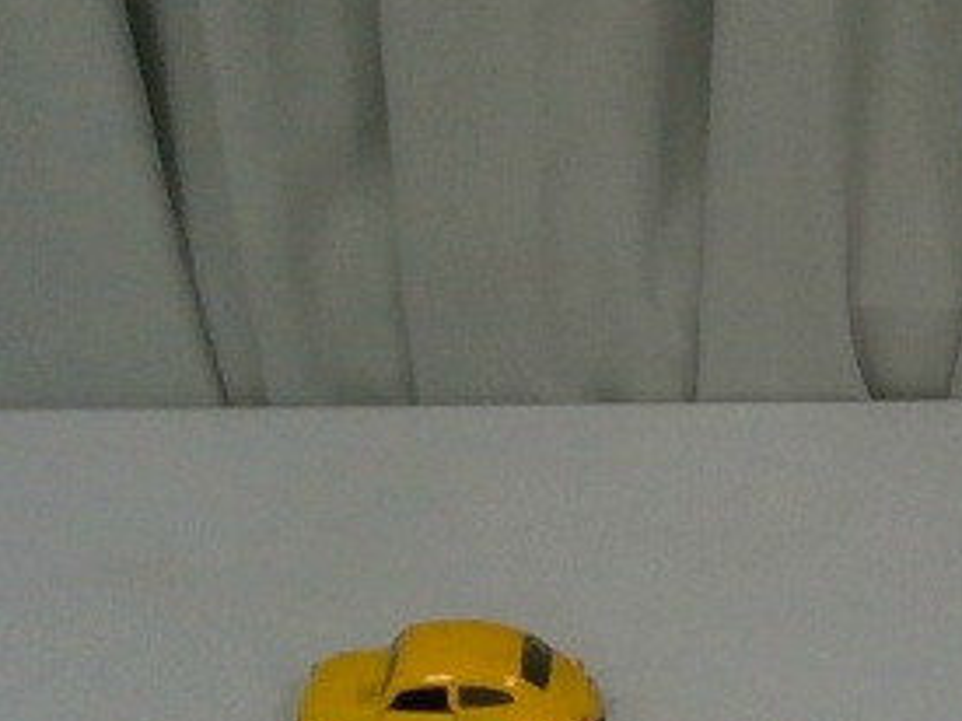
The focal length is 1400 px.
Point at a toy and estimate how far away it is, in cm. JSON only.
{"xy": [453, 691], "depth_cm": 43.0}
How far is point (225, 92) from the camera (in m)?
0.555
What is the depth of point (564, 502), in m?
0.619
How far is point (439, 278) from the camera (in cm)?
59.5
